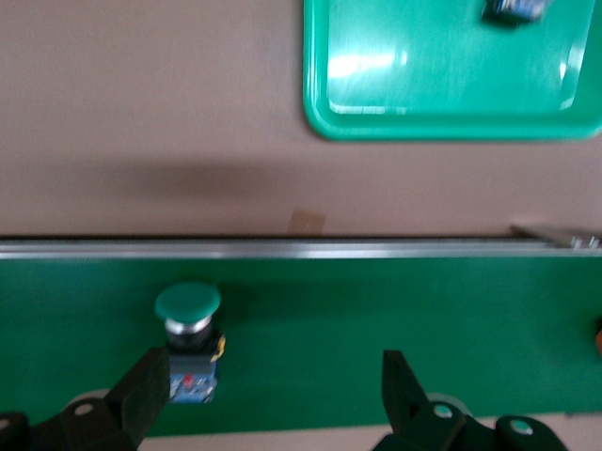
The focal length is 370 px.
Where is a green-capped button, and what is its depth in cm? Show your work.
Position in the image: (186, 303)
Opposite edges: (155, 303), (219, 303)
Size in the image = 219 - 155 = 64 px
Real size: about 4.2 cm
Depth = focal length * real size / size in the image = 370 * 4.2 / 64 = 24.3 cm
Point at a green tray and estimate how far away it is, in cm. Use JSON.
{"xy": [400, 69], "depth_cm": 28.7}
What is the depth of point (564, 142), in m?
0.32
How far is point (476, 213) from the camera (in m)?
0.33
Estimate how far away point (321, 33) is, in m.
0.27
